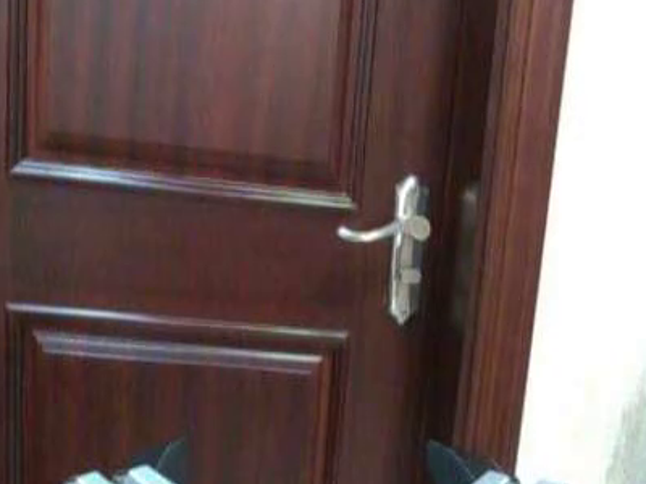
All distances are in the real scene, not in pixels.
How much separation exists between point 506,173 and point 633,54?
7.37 inches

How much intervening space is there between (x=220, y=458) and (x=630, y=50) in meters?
0.627

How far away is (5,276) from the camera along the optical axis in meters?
0.635

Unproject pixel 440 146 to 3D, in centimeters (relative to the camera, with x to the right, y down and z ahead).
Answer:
(15.0, -9.3, 70.8)

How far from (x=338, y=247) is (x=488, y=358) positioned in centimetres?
21.1

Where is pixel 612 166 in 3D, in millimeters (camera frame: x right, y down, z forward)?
(338, -65, 649)

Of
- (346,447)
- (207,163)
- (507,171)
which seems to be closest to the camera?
(507,171)

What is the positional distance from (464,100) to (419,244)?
0.145 m

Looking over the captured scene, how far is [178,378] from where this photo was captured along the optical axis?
0.680 meters

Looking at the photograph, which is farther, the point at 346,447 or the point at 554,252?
the point at 346,447

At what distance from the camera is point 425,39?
69.2cm

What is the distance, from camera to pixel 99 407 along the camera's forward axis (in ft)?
2.189

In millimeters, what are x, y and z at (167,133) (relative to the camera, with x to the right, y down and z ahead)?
(-196, -102, 652)

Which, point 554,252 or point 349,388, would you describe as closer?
point 554,252

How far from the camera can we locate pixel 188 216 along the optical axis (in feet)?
2.179

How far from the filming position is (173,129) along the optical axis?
0.653 m

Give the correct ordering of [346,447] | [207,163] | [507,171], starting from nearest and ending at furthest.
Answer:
[507,171], [207,163], [346,447]

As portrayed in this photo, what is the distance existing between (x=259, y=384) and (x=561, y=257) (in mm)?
394

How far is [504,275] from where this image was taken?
61.4 centimetres

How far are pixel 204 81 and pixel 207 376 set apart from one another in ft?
0.937

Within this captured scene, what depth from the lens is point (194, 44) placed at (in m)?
0.647

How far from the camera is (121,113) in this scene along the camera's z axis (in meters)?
0.642
